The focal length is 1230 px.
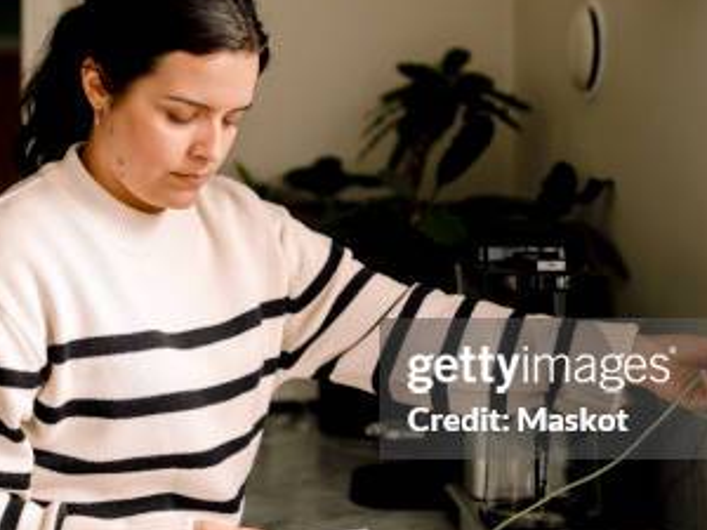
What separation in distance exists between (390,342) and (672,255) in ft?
1.52

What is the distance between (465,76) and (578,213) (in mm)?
337

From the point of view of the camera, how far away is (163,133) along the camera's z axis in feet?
3.76

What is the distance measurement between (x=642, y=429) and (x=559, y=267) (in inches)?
9.5

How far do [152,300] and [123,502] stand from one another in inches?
7.9

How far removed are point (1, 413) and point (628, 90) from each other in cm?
115

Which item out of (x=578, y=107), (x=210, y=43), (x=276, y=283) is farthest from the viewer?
(x=578, y=107)

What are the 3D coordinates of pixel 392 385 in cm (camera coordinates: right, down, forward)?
(5, 15, 150)

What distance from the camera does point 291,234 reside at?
1.43 meters

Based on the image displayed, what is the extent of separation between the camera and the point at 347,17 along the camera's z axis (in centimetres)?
247

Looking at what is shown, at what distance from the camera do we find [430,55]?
2.49 metres

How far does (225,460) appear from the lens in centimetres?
126

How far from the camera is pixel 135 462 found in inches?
47.1

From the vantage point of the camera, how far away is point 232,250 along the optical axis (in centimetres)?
132

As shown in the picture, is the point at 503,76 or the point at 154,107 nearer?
the point at 154,107

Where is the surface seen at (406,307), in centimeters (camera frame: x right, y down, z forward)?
(6, 5, 148)

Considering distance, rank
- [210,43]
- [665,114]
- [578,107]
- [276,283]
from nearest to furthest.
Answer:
[210,43], [276,283], [665,114], [578,107]

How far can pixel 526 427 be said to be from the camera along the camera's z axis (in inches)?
58.3

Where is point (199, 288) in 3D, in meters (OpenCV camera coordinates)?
(-0.16, 0.02, 1.26)

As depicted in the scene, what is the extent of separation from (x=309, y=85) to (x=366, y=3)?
20 centimetres

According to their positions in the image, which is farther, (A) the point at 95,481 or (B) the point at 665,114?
(B) the point at 665,114

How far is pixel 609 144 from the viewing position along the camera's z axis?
197 cm

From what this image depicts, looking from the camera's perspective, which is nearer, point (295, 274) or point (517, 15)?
point (295, 274)
